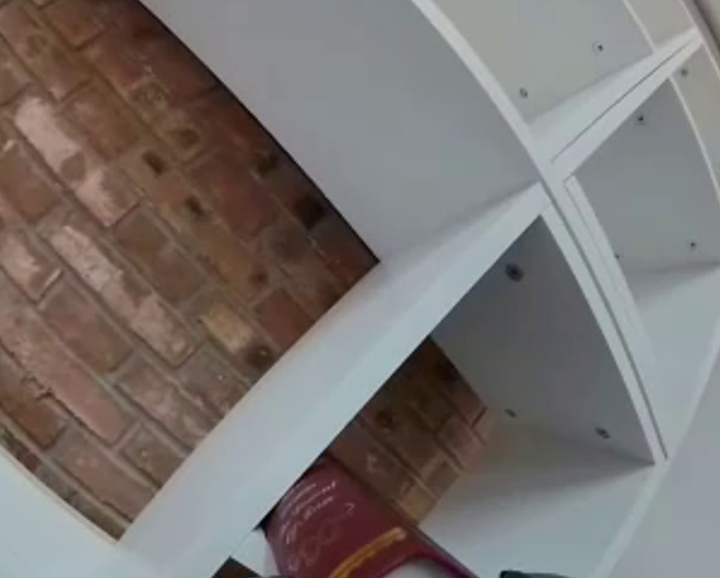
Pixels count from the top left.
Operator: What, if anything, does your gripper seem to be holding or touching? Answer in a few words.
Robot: Can't tell; the gripper isn't clearly visible.
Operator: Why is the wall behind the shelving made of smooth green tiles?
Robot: The wall behind the shelving is actually reddish-brown brick, not green tiles.
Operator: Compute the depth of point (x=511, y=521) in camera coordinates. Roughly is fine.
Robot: 11in
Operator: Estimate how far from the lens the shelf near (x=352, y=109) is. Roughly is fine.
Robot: 11in
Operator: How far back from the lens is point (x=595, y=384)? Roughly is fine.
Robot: 10in
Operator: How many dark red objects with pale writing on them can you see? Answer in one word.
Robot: One
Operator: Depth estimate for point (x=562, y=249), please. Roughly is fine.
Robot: 8in
